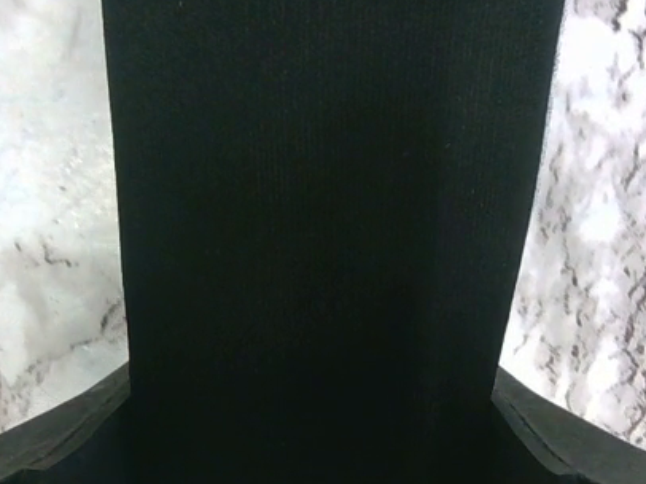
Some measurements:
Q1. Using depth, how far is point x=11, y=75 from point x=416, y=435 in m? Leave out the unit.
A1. 0.111

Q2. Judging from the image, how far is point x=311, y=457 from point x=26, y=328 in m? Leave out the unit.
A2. 0.087

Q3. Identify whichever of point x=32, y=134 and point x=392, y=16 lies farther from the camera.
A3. point x=32, y=134

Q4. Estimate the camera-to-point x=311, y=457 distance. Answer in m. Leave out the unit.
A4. 0.104

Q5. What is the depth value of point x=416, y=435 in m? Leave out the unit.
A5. 0.103

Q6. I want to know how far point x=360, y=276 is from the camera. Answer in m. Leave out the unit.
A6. 0.096

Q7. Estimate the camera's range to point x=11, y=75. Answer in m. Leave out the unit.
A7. 0.136

